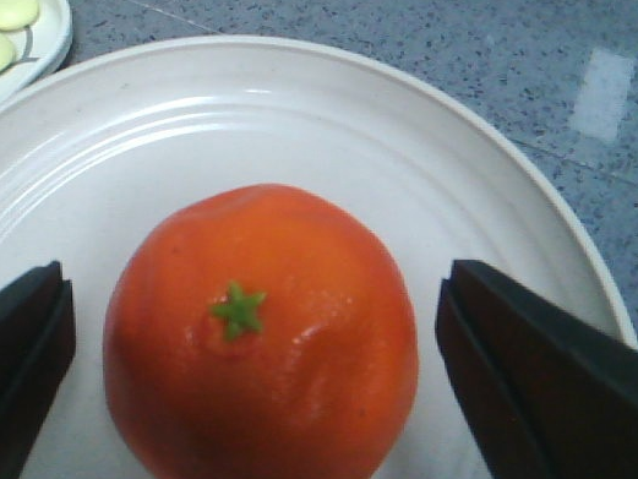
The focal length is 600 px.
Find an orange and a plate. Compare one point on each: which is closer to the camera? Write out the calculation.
Orange: pixel (258, 374), depth ≈ 10.8 cm
Plate: pixel (229, 129), depth ≈ 20.0 cm
Compare the depths: 10.8 < 20.0
Closer: orange
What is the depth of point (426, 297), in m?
0.171
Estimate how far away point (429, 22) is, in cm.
23.7
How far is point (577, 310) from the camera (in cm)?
15.1
